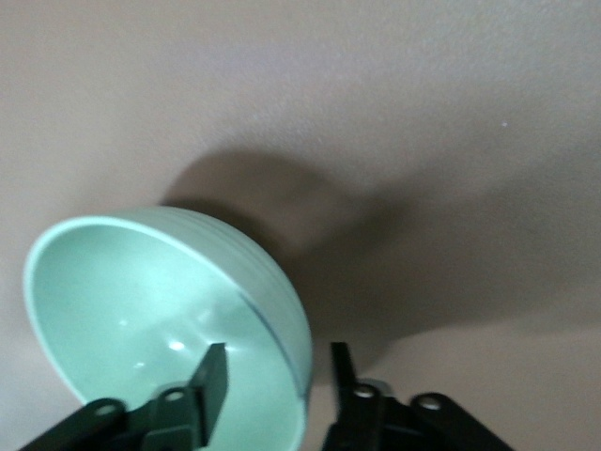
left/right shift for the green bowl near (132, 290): 7.5cm to the left.
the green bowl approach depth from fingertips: 2.3cm.
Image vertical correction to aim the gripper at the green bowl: Up.
